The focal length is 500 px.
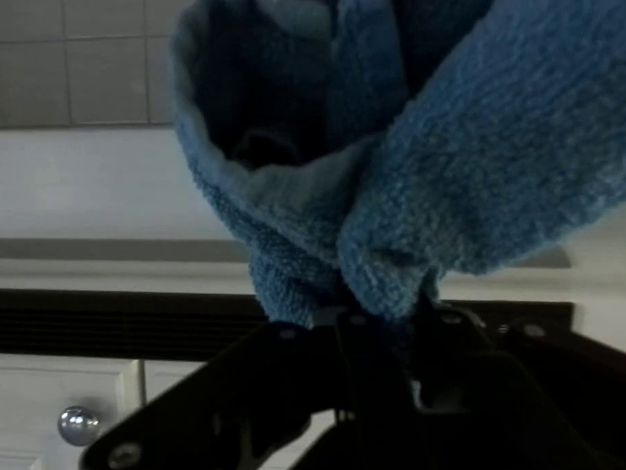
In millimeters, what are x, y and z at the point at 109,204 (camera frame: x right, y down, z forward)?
(-77, -12, 184)

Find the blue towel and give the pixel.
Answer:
[463,157]

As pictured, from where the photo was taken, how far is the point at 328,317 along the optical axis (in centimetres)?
14.0

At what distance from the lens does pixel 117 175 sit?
0.592 ft

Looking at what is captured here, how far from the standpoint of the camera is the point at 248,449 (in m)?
0.105

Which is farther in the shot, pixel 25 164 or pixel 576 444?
pixel 25 164

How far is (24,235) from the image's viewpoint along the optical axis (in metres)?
0.192

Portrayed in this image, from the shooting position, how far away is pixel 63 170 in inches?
7.14

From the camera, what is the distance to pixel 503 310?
32.1cm

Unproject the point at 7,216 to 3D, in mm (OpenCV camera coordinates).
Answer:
(-119, -7, 189)

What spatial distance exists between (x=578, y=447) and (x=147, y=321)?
0.993ft

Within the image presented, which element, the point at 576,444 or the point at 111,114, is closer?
the point at 576,444

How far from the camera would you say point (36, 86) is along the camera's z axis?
65.7cm

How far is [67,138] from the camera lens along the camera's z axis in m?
0.178

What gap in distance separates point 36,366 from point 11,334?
30 mm
